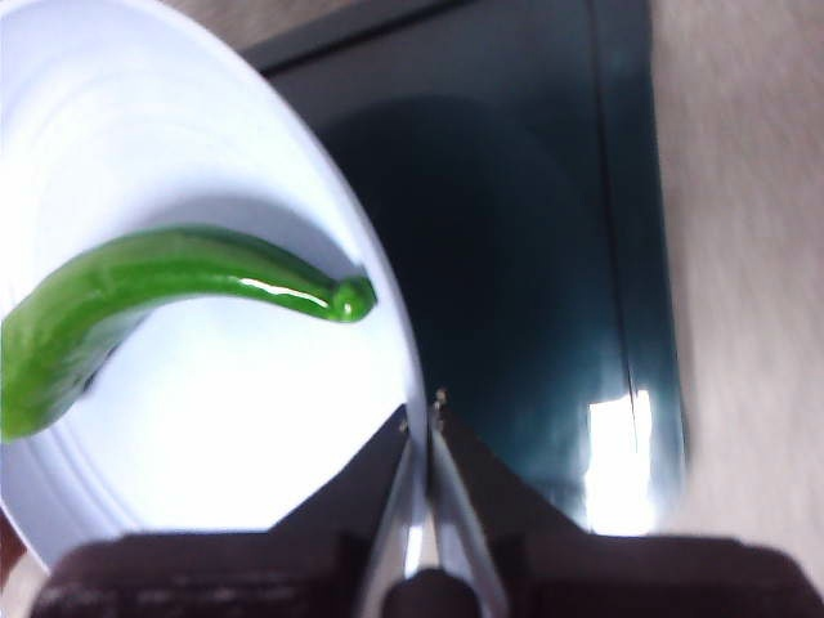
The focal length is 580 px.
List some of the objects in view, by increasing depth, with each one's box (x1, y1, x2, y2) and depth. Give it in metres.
green chili pepper: [0, 225, 376, 442], 0.172 m
dark green tray: [247, 0, 684, 527], 0.175 m

